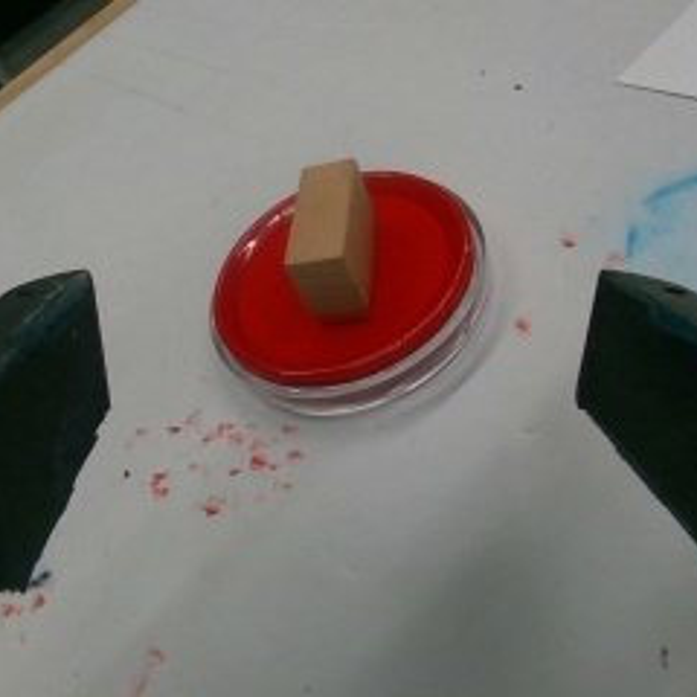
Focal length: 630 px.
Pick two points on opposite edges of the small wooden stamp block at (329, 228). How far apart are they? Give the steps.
Physical span ~ 4.1 cm
Endpoints: (329, 164), (329, 320)
Span in the image = 320 - 164 = 156 px
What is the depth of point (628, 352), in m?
0.092
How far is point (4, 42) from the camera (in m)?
1.471
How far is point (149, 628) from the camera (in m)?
0.149
